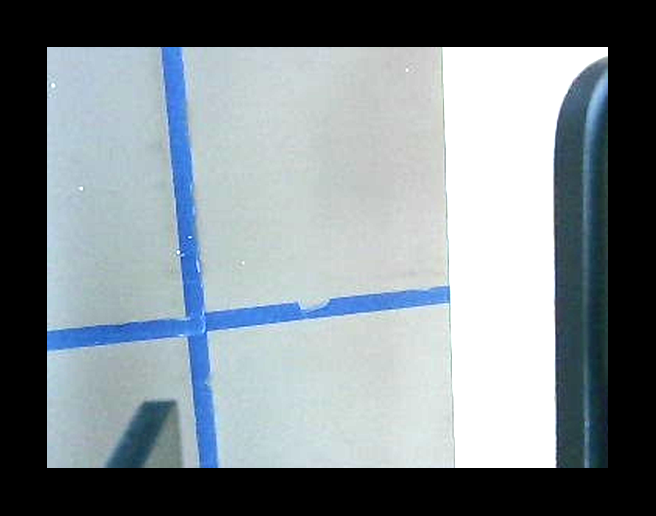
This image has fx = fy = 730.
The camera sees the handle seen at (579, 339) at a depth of 140 mm.
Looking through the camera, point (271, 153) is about 357 mm away.
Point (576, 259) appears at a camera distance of 139 mm.
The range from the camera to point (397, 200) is 373 mm.
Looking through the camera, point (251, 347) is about 369 mm away.
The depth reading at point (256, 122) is 353 mm.
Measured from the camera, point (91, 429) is 359 mm away.
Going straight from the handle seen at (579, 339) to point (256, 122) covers 243 mm.
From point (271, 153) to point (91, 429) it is 161 mm.
